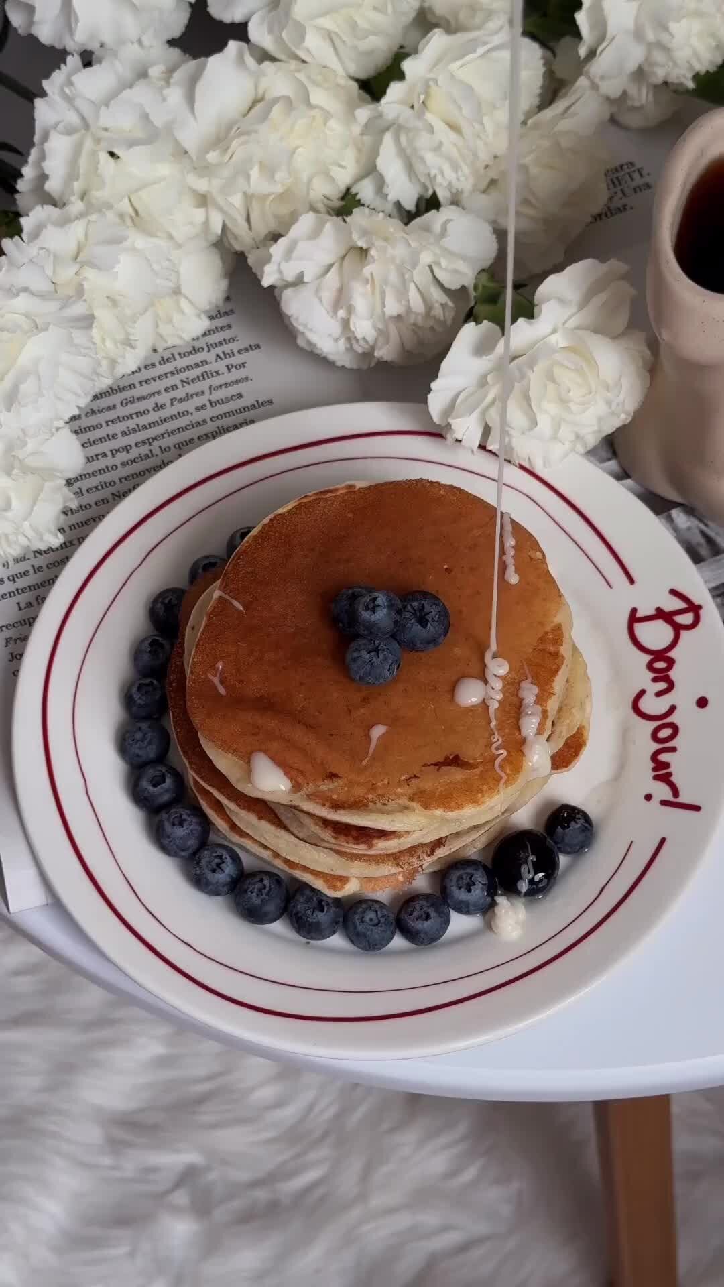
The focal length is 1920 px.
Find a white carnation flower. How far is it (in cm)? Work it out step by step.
Pixel: (378, 283)
Edge pixels: (277, 296), (491, 260)
Size in the image = √((491 - 277)² + (296 - 260)²) = 217 px
Real size ≈ 7.1 cm
Depth = focal length × real size / size in the image = 1920 × 7.1 / 217 = 62.8 cm
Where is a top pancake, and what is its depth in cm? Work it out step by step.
Pixel: (419, 700)
Edge pixels: (190, 703), (566, 608)
Size in the image = √((566 - 190)² + (703 - 608)²) = 388 px
Real size ≈ 11.8 cm
Depth = focal length × real size / size in the image = 1920 × 11.8 / 388 = 58.4 cm
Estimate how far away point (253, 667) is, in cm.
58.2
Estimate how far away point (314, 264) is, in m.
0.634
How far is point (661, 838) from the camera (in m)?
0.579
